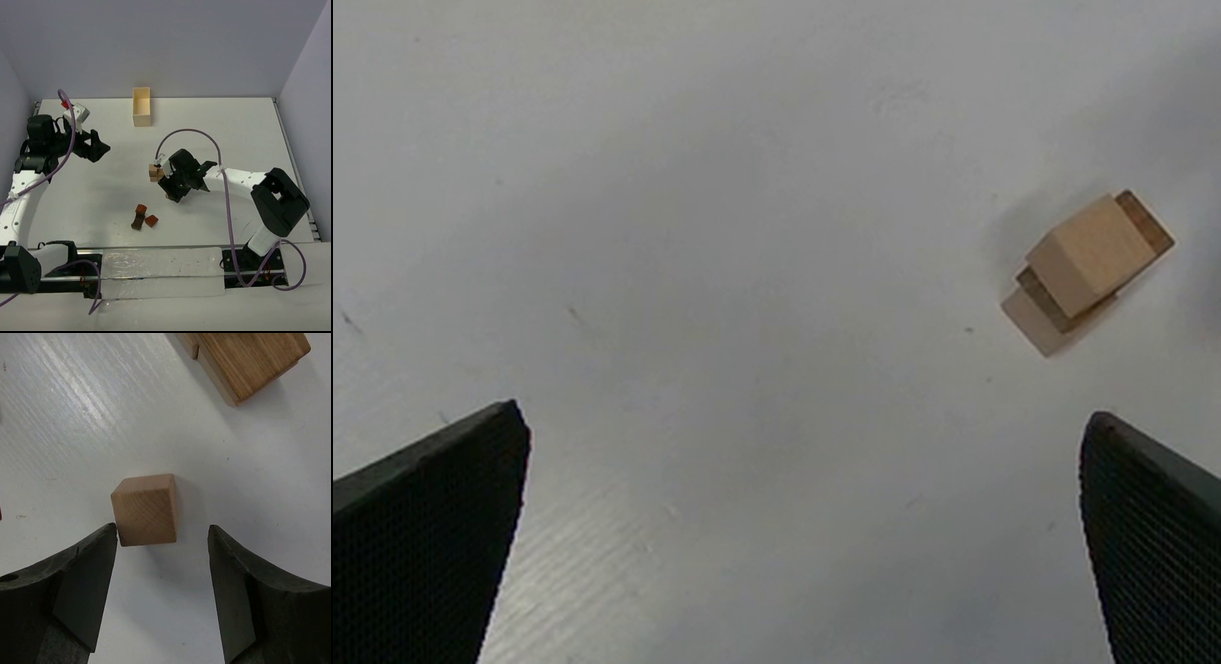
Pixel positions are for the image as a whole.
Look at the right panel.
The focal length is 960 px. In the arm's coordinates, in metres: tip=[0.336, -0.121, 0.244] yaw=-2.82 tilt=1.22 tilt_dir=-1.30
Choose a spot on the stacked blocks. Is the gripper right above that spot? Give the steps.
Stacked blocks: at (1089, 270)
Spot straight below the gripper: (743, 554)
Offset right in the image ≈ 0.117 m
Offset up in the image ≈ 0.096 m
Image right, in the arm's axes = (cos(yaw), sin(yaw)) = (cos(-2.82), sin(-2.82)) = (-0.949, -0.316)
Image up, in the arm's axes = (-sin(yaw), cos(yaw)) = (0.316, -0.949)
Move = offset right · image right + offset up · image up = 0.117 · (-0.949, -0.316) + 0.096 · (0.316, -0.949) = (-0.081, -0.128) m
Goal = tip + move = (0.336, -0.121) + (-0.081, -0.128) = (0.255, -0.249) m
Distance to move = √((-0.081)² + (-0.128)²) = 0.151 m
Lined up (within 0.02 m)? 0.151 ≥ 0.02, so no
